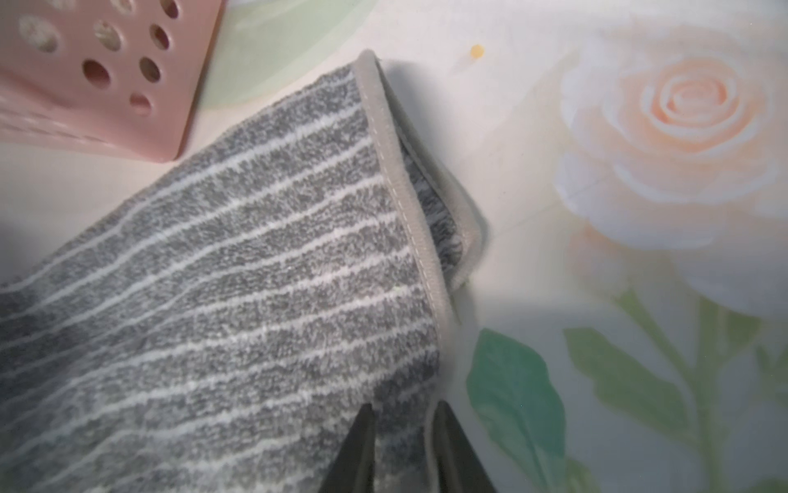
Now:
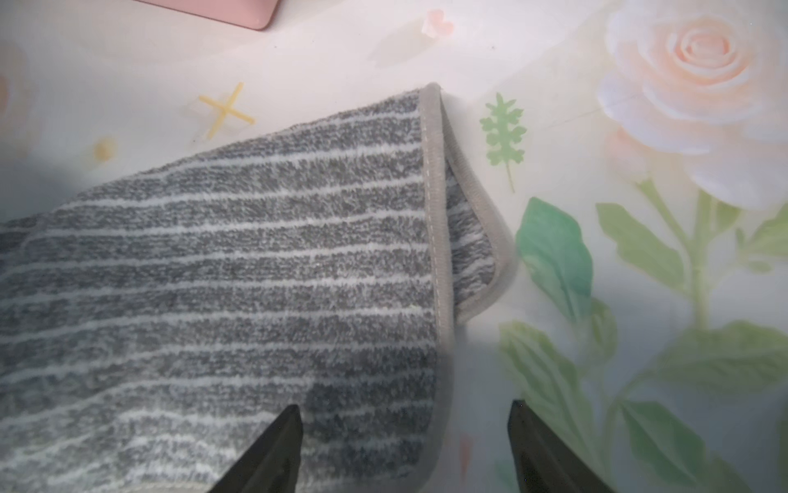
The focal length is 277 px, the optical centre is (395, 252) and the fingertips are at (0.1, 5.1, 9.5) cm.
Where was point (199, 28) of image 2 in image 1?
[114, 169]
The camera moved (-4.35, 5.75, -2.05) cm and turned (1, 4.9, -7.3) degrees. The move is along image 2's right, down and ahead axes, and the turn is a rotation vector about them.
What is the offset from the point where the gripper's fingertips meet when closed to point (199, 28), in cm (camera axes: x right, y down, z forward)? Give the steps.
Same point in image 1: (114, 169)
Lens distortion: small
With the camera's turn undone = (114, 169) rotated by (-1, -4.9, 7.3) degrees = (78, 127)
Disparity in x = 78 − 199 = -121 px
Pixels from centre = 78 − 395 = -317 px
Depth = (focal length × move right − pixels from centre × move ahead) ÷ disparity = (277 × (-4.35) − (-317) × (-2.05)) ÷ (-121) = (-1204.95 − 649.85) ÷ (-121) = -1854.8 ÷ (-121) = 15.3 cm
Right of the camera ≈ -10.9 cm
Down from the camera ≈ -11.6 cm
From the fingertips = (right, down, depth) − fingertips = (-10.9, -11.6, 15.3) − (0.1, 5.1, 9.5) = (-11.0, -16.7, 5.8) cm
Between the fingers? no
